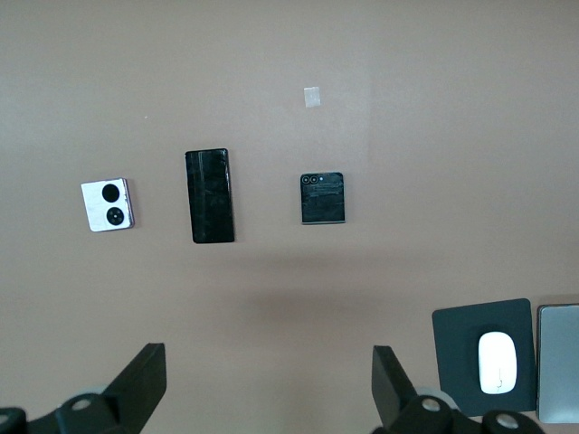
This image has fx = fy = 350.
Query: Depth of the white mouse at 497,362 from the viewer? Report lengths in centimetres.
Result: 58 cm
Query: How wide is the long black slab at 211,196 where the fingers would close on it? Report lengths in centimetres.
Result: 7 cm
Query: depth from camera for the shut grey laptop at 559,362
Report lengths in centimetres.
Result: 58 cm
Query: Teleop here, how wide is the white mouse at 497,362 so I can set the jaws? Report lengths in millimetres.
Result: 59 mm
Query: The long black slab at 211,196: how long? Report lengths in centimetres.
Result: 15 cm
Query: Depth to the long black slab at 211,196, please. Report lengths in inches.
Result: 23 in
